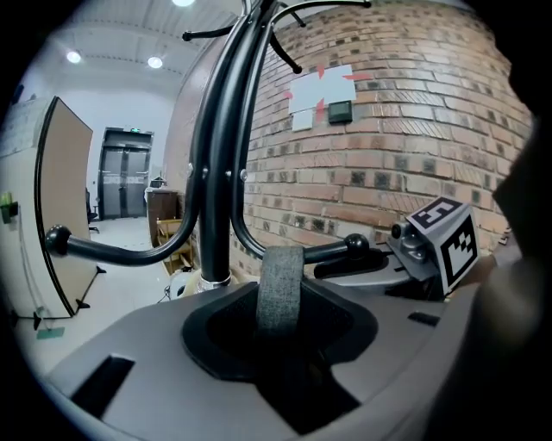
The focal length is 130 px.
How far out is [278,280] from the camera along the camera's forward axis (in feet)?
0.293

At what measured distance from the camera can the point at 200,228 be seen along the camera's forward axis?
115mm

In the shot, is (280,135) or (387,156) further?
(280,135)

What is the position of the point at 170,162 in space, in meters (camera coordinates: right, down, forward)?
(-2.244, -1.189, 2.152)

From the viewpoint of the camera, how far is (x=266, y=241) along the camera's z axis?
62.6 cm

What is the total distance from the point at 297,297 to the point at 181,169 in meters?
2.109

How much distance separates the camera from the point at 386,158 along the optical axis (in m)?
0.300

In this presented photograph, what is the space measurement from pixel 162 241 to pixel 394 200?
6.058 ft

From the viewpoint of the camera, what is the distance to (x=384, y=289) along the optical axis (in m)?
0.094

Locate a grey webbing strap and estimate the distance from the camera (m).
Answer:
(280, 289), 0.085 m

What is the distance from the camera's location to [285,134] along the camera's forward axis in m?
0.511

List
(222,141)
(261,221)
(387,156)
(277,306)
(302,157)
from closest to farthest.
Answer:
(277,306), (222,141), (387,156), (302,157), (261,221)

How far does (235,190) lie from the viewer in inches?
4.42

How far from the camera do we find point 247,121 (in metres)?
0.104

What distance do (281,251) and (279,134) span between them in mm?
593

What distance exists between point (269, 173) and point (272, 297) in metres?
0.565

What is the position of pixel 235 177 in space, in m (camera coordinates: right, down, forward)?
(-0.038, -0.037, 0.110)

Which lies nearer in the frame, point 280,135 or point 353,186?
point 353,186
